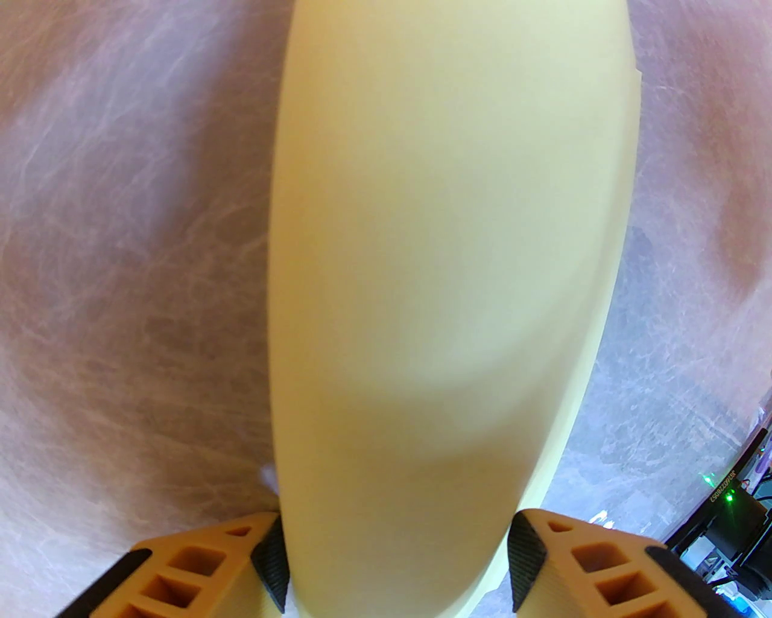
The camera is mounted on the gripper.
[request] Report the horizontal and vertical correction that brings the gripper in line with the paper at (446, 271).
A) 0.013 m to the right / 0.063 m up
B) 0.013 m to the right / 0.063 m down
[reply] A) 0.013 m to the right / 0.063 m up
[request] How far is the paper at (446, 271) from me, looking through this camera?
A) 0.036 m
B) 0.056 m
C) 0.087 m
[reply] B) 0.056 m
